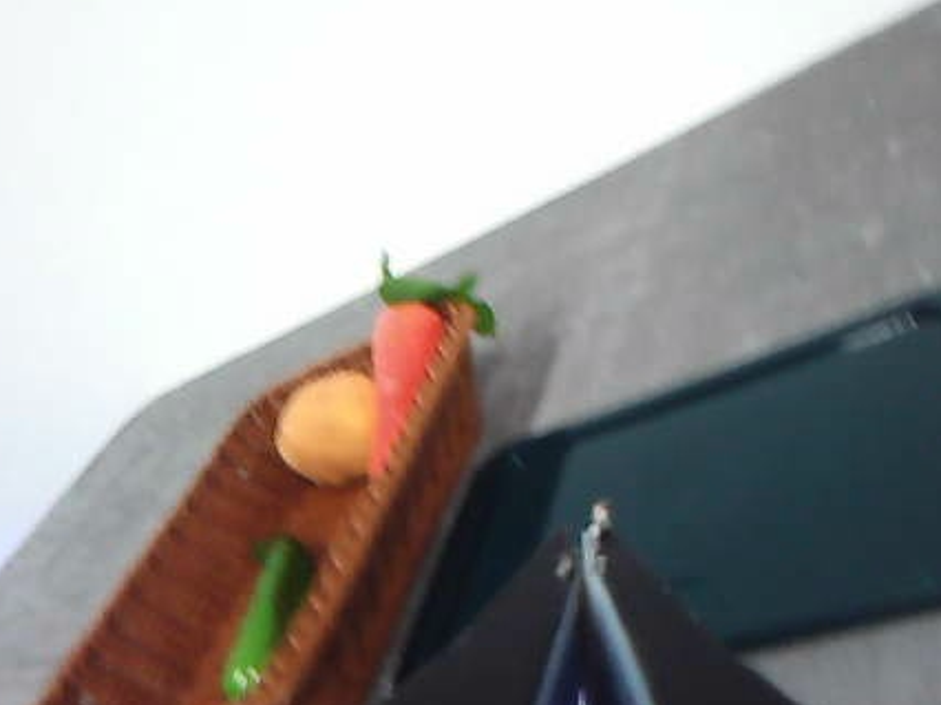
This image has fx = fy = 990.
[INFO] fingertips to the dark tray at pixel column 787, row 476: 274 mm
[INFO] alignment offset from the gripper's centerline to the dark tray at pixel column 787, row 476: 82 mm to the right; 113 mm down
